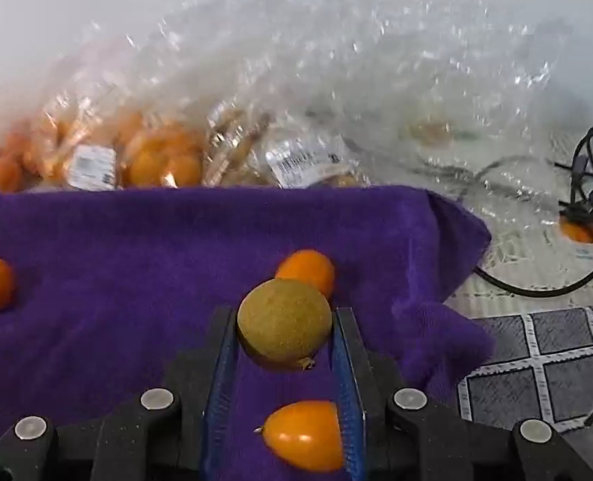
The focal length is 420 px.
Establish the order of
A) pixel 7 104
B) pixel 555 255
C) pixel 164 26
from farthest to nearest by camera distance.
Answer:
pixel 7 104 > pixel 164 26 > pixel 555 255

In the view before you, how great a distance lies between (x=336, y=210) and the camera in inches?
10.00

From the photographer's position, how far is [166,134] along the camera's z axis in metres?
0.323

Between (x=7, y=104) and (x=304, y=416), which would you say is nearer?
(x=304, y=416)

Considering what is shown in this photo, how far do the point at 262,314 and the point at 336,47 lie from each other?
0.789ft

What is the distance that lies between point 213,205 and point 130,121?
132 mm

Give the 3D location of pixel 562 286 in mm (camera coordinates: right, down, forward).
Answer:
(166, 31, 225)

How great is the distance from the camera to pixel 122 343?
22.4 centimetres

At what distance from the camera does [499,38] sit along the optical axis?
0.755 feet

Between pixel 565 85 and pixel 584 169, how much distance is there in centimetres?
9.6

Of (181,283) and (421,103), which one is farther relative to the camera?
(421,103)

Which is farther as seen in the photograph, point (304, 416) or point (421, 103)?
point (421, 103)

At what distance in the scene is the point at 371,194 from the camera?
0.250 metres

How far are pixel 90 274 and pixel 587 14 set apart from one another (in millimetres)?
449

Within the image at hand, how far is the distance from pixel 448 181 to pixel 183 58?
23.1cm

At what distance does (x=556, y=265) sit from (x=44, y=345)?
1.081 ft

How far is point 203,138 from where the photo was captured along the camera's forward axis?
329 mm

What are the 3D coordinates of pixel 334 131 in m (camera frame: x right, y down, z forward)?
(0.027, -0.076, 0.288)

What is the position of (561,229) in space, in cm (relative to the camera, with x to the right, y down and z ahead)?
(19.2, -0.5, 26.2)

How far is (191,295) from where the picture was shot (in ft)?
0.810

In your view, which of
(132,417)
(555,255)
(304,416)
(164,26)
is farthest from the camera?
(164,26)

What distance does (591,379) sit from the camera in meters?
0.175

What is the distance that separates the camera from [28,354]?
0.218 meters
